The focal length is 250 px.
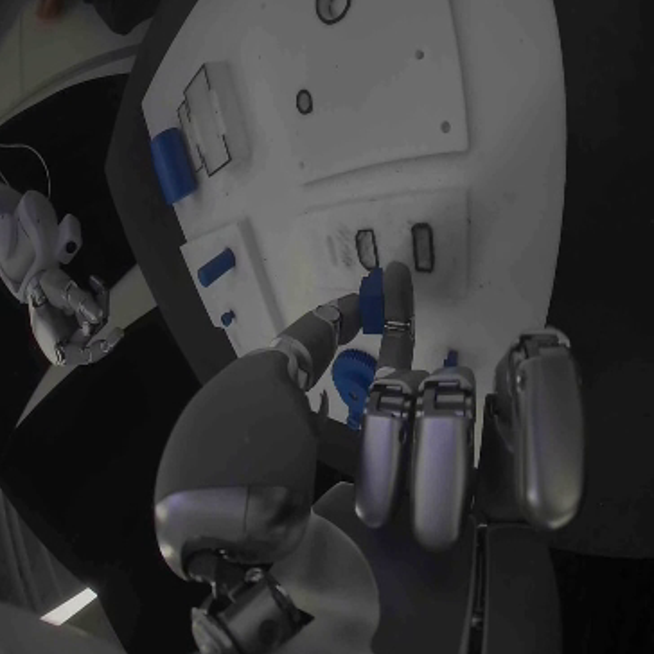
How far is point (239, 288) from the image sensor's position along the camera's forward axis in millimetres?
256

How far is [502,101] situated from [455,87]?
0.02 metres

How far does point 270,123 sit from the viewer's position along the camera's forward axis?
155 millimetres

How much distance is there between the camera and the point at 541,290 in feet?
0.34

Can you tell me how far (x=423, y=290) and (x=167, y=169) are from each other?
25.5cm

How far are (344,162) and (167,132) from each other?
0.20 meters

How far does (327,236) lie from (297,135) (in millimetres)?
58

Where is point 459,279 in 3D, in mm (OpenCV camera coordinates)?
(75, -23, 126)

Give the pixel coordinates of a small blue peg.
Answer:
[374, 304]

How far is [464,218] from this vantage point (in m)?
0.11

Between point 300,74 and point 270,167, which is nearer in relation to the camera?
point 300,74

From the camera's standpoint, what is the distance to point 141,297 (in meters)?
1.23

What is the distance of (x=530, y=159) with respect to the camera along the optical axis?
8.2 cm

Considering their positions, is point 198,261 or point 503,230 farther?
point 198,261

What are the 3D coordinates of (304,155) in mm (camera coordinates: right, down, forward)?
(-16, -89, 145)

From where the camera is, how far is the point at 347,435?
322 millimetres

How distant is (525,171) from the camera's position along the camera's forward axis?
0.283 ft

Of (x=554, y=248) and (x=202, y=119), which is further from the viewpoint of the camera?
(x=202, y=119)
